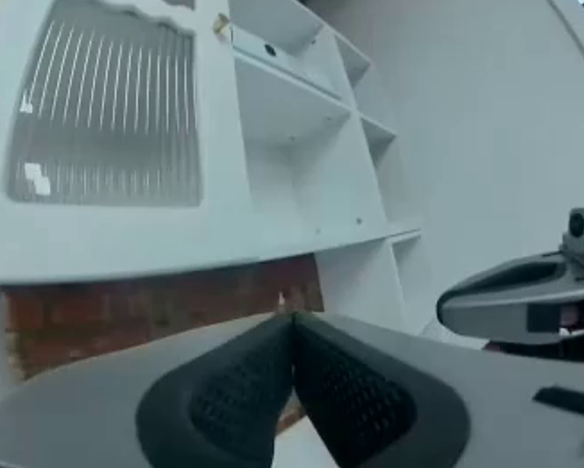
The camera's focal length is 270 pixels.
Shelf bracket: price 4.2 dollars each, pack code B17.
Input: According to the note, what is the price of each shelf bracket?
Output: Each shelf bracket costs 4.2 dollars.
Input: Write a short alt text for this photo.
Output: A robot gripper with dark fingertips points toward white cabinetry and open shelves beside a plain wall.
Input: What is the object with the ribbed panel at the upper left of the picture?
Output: A white cabinet door
Input: Point [495, 43] is how far from the camera in mm? Roughly is fine. Number only.
Output: 710
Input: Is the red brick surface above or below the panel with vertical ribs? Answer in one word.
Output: Below
Input: Say the depth of point [305, 264]. Answer in mm. Roughly is fine. Number only.
Output: 923
Input: How much extra depth does point [274, 234] have over the door near [106, 106] in mm? Roughly is fine. Number only.
Output: 502
